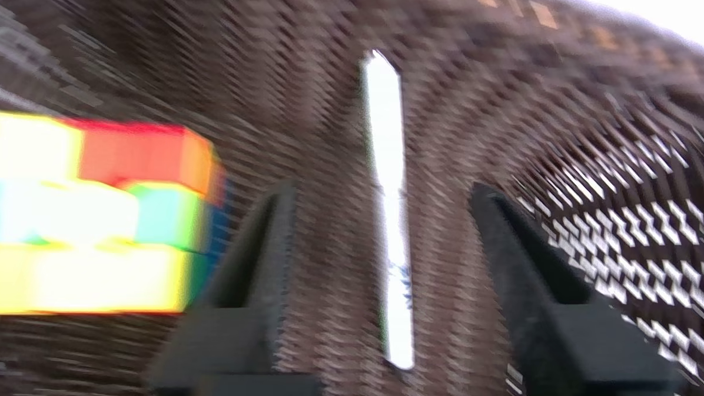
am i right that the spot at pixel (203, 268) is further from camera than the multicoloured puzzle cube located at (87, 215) yes
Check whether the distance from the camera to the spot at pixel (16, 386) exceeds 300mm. no
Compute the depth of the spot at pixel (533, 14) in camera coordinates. Its depth is about 11.5cm.
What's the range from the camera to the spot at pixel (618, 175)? Depth: 16.5cm.
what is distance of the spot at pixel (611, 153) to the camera Close to 16.6cm.
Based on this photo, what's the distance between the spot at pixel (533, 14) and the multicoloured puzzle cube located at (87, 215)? The distance is about 14.7cm.
